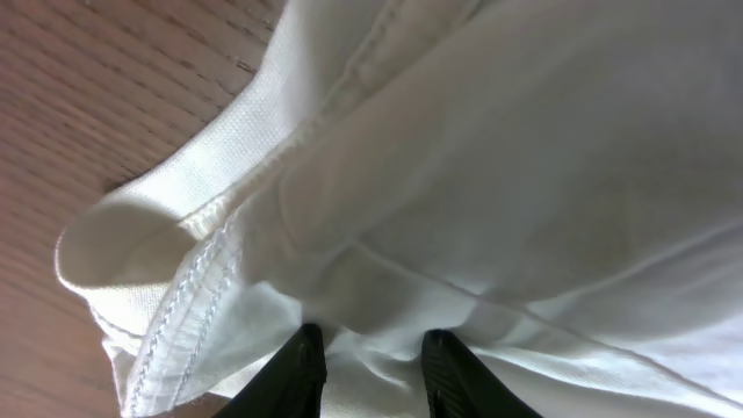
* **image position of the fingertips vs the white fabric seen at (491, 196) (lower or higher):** lower
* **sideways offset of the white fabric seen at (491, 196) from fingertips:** right 23 millimeters
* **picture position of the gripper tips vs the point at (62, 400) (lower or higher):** higher
